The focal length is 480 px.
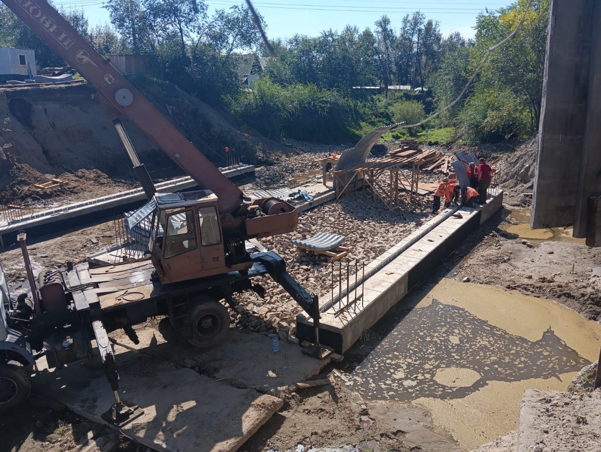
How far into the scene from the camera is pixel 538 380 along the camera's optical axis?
293 inches

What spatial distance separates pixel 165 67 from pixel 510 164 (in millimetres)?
22447

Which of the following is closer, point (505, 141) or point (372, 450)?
point (372, 450)

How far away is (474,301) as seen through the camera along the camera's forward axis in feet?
33.0

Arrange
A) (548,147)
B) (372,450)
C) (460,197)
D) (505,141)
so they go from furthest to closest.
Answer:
(505,141), (460,197), (372,450), (548,147)

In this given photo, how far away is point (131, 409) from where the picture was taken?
6.20 metres

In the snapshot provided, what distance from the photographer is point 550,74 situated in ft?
8.10

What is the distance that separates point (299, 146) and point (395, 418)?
85.7 ft

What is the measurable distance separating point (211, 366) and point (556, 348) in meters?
5.88

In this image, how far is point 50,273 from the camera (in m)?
7.62

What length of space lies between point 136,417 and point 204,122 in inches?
968

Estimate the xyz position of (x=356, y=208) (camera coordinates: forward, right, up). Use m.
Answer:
(16.47, 1.92, 0.60)

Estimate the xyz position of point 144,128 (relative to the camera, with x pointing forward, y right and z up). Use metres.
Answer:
(8.03, -2.60, 1.63)

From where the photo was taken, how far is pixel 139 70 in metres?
30.1

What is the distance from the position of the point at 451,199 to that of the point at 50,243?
12.4m

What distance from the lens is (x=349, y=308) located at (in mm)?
8445

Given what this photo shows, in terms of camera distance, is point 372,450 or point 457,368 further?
point 457,368

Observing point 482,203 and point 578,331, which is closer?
point 578,331

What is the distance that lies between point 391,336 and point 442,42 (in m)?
64.3

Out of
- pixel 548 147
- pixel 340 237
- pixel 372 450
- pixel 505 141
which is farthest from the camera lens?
pixel 505 141

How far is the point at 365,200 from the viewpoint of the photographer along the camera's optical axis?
17.3 metres

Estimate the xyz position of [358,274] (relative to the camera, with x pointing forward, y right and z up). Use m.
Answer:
(10.23, 1.23, -1.04)

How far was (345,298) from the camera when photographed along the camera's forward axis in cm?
877
